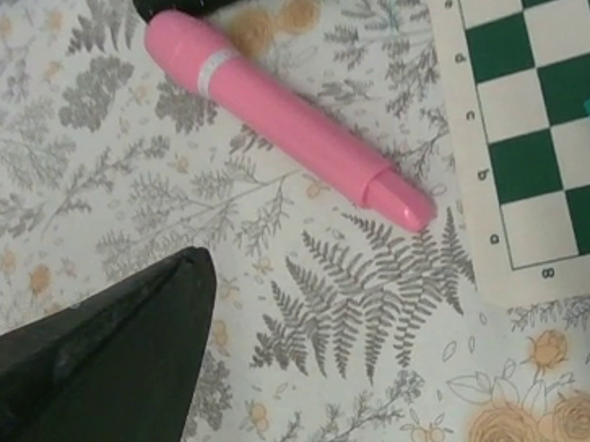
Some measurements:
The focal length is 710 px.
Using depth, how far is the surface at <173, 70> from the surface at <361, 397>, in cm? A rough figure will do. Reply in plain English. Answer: Between the surface at <173, 70> and the surface at <361, 397>, the distance is 24 centimeters.
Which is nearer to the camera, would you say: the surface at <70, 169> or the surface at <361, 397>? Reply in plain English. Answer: Comparing how far the surface at <70, 169> and the surface at <361, 397> are from the camera, the nearer is the surface at <361, 397>.
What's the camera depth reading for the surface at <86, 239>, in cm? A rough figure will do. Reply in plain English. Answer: The photo places the surface at <86, 239> at a depth of 54 centimeters.
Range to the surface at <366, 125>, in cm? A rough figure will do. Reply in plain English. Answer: From where the picture was taken, the surface at <366, 125> is about 44 centimeters away.
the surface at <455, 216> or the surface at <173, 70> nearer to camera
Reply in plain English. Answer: Looking at the surface at <455, 216> and the surface at <173, 70>, the camera sits closer to the surface at <455, 216>.
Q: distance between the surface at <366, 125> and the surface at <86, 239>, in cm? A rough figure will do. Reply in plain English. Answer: The distance separating the surface at <366, 125> and the surface at <86, 239> is roughly 23 centimeters.
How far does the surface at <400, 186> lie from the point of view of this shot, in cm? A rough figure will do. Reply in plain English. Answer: The z-distance from the camera to the surface at <400, 186> is 39 centimeters.
